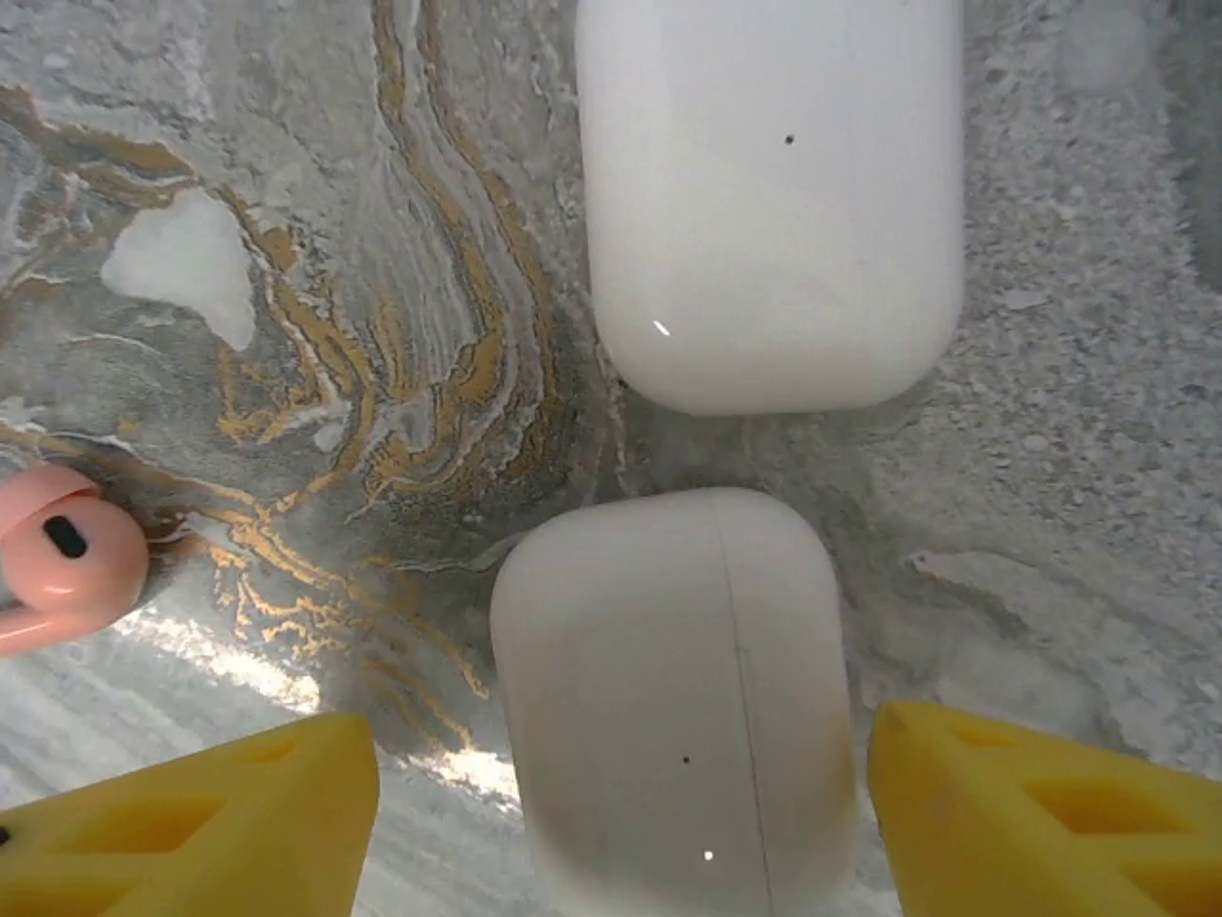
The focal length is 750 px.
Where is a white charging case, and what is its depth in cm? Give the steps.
Pixel: (669, 648)
Opposite edges: (510, 726), (847, 694)
Apparent span = sqrt((847 - 510)^2 + (726 - 694)^2) = 339 px
Physical span ≈ 4.0 cm
Depth = focal length * physical span / apparent span = 750 * 4.0 / 339 = 8.8 cm
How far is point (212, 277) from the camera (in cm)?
10.0
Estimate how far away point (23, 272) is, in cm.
10.0
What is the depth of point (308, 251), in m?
0.100
